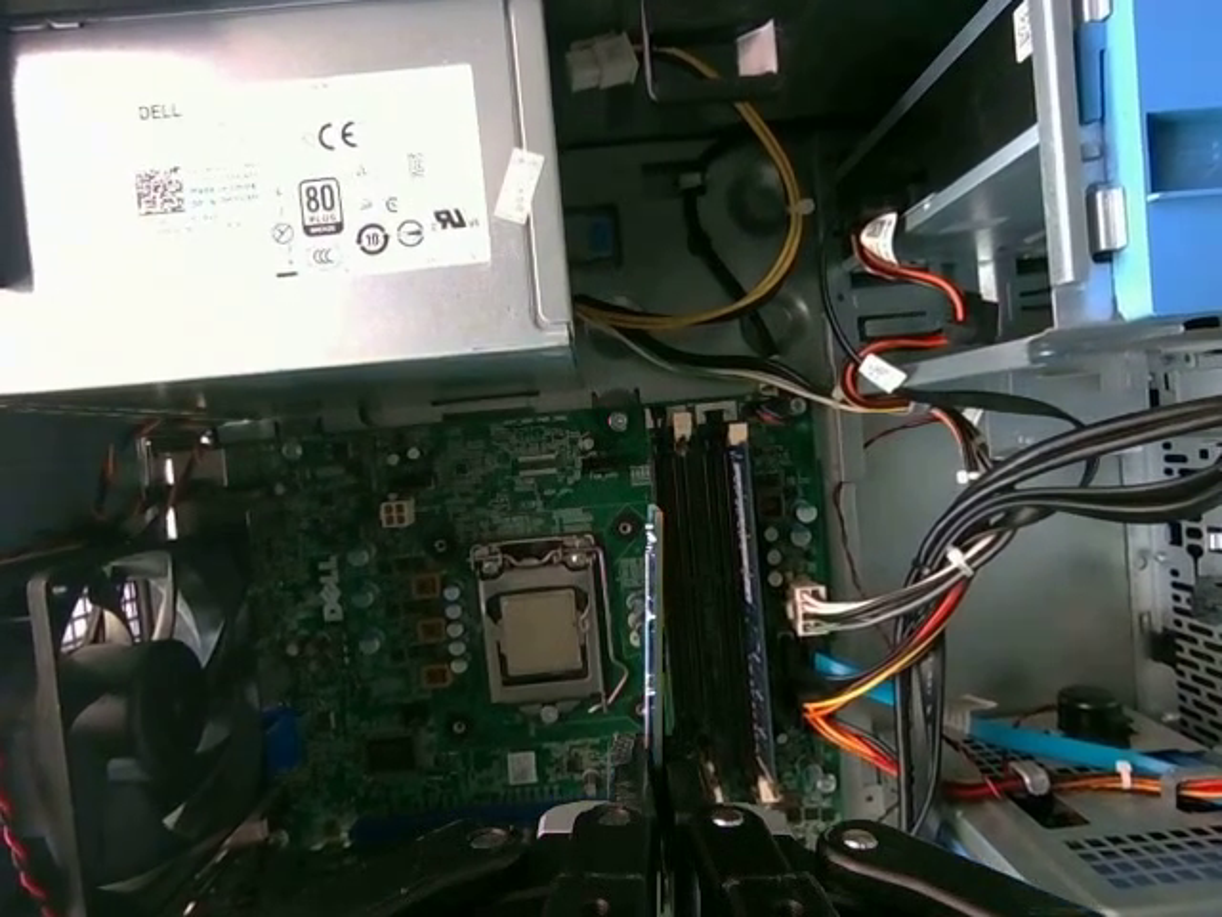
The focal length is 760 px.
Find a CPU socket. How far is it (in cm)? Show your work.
Location: (541, 583)
Edge pixels: (534, 540), (554, 703)
Size in pixels = √((554 − 534)² + (703 − 540)²) = 164 px
Real size ≈ 6.6 cm
Depth = focal length × real size ÷ size in pixels = 760 × 6.6 ÷ 164 = 30.6 cm
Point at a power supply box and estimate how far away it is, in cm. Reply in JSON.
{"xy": [270, 205], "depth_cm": 16.1}
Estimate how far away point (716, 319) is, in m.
0.280
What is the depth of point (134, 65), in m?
0.159
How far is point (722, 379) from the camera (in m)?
0.308
